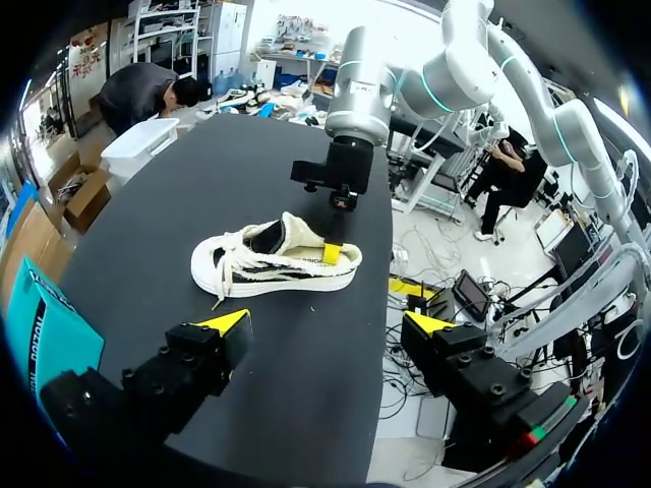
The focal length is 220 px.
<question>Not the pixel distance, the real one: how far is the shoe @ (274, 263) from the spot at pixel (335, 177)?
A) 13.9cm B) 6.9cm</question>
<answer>A) 13.9cm</answer>
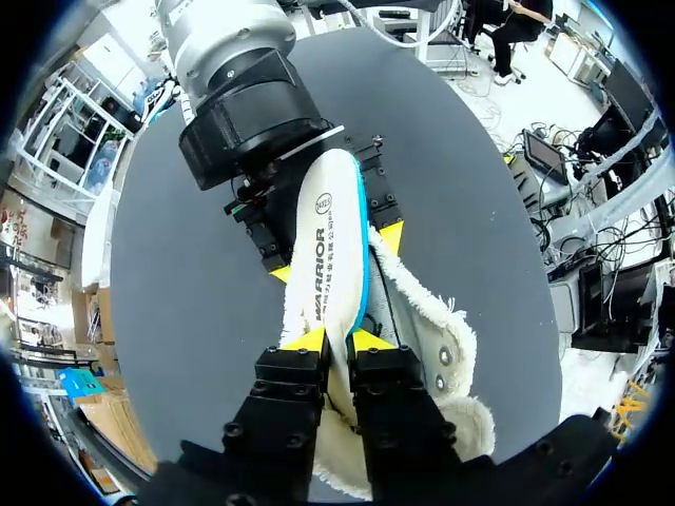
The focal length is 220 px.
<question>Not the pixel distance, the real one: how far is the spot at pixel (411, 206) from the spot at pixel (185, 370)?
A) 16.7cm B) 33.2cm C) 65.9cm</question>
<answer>B) 33.2cm</answer>
